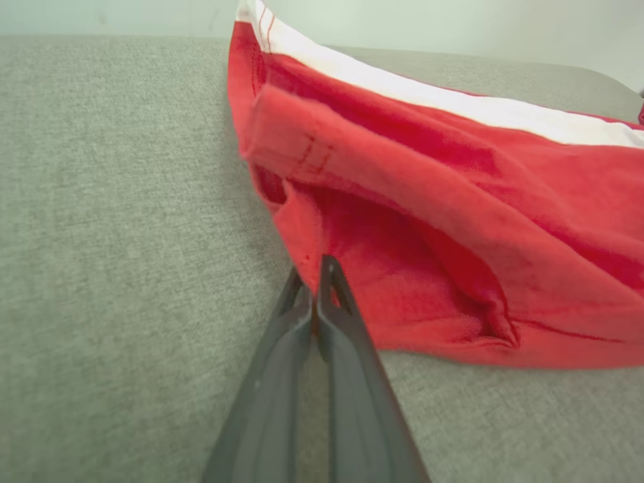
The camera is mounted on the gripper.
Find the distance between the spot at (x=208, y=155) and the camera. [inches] 4.6 in
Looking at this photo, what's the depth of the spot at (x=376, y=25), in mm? 396 mm
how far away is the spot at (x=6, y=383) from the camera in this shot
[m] 0.065 m
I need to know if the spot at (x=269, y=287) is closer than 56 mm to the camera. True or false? false
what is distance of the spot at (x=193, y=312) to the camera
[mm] 85 mm
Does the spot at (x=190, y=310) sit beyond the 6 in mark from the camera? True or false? false
